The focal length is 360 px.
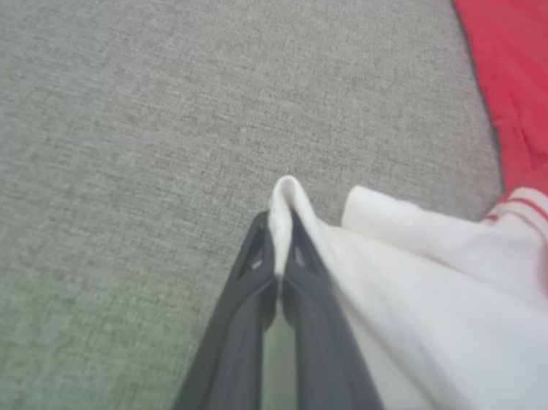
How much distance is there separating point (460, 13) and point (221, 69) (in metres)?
0.16

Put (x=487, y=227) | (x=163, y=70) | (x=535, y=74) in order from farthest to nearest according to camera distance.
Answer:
(x=535, y=74)
(x=163, y=70)
(x=487, y=227)

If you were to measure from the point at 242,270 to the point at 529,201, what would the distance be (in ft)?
0.35

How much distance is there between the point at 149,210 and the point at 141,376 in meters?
0.04

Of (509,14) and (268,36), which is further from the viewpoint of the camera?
(509,14)

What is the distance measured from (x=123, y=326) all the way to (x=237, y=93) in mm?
87

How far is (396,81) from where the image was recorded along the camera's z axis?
0.15 metres

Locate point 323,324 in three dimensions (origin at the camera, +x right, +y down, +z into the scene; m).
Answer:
(0.010, 0.023, 0.068)

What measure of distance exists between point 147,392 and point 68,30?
13.5cm

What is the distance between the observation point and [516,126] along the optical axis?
0.467 feet

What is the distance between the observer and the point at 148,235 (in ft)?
0.33

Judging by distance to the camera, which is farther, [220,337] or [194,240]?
[194,240]

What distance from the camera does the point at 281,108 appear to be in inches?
5.15

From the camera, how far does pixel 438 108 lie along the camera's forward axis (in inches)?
5.70

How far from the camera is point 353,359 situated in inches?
2.44

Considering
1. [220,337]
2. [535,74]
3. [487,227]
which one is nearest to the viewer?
[220,337]

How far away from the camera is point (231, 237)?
10.3cm

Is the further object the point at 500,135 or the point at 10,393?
the point at 500,135

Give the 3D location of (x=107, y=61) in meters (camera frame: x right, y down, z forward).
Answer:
(-0.062, -0.053, 0.131)

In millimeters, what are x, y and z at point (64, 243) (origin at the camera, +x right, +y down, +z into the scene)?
(-56, 10, 96)

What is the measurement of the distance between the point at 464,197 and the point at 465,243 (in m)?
0.02

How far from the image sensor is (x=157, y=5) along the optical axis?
0.509ft

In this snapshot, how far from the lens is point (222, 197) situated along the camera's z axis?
0.357 feet
